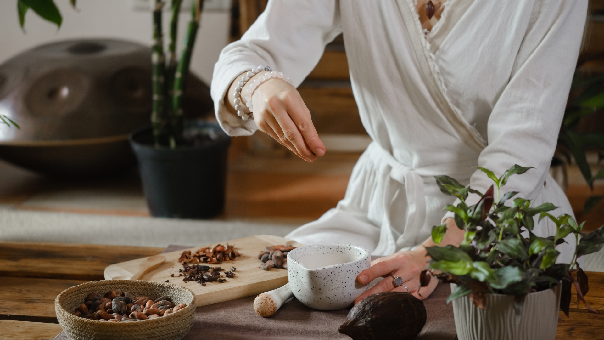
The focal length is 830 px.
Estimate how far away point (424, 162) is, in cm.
169.9
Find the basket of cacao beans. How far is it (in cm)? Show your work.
Location: (125, 310)
Opposite edges: (55, 310), (194, 310)
Apparent span = 194 - 55 = 139 px
Physical span ~ 19.6 cm
Depth = focal length * physical span / apparent span = 830 * 19.6 / 139 = 117.0 cm
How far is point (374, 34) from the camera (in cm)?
166.6
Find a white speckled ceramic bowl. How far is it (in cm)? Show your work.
Location: (327, 274)
Opposite edges: (288, 279), (370, 265)
Apparent span = sqrt((370 - 288)**2 + (279 - 265)**2) = 83 px
Physical span ~ 12.5 cm
Depth = focal length * physical span / apparent span = 830 * 12.5 / 83 = 125.0 cm
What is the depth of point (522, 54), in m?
1.563
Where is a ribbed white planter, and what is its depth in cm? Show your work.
Location: (506, 317)
Opposite edges: (455, 320), (557, 314)
Apparent span = sqrt((557 - 455)**2 + (320 - 314)**2) = 102 px
Physical span ~ 13.3 cm
Depth = focal length * physical span / apparent span = 830 * 13.3 / 102 = 108.2 cm
